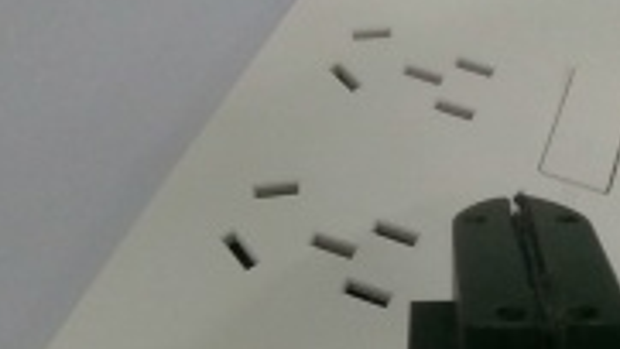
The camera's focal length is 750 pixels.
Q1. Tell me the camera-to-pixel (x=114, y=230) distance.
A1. 16.5 centimeters

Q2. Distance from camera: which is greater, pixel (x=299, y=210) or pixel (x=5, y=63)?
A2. pixel (x=5, y=63)

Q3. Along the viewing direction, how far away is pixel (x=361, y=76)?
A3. 15.3 centimeters

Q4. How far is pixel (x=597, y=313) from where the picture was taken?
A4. 7.5 centimeters

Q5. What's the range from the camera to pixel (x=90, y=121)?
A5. 18.4 centimeters

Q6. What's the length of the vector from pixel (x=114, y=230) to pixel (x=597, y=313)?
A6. 11.4 centimeters

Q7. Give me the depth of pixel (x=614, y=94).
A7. 14.6 centimeters

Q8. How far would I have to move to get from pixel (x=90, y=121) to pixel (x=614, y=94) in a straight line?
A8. 11.8 centimeters

